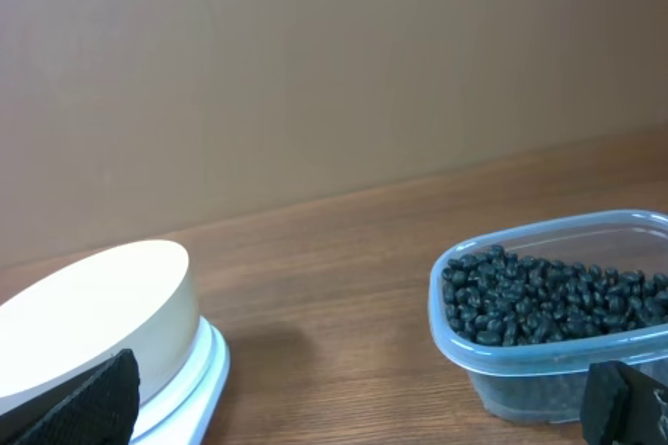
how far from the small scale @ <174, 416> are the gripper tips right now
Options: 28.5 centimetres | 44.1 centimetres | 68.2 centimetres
28.5 centimetres

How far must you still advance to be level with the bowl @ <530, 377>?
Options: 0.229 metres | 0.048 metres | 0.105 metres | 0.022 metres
0.105 metres

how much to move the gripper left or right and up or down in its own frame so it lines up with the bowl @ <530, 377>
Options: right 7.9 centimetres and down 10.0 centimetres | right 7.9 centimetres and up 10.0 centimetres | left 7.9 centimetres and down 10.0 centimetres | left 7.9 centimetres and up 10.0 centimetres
right 7.9 centimetres and down 10.0 centimetres

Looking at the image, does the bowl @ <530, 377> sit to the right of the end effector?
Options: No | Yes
Yes

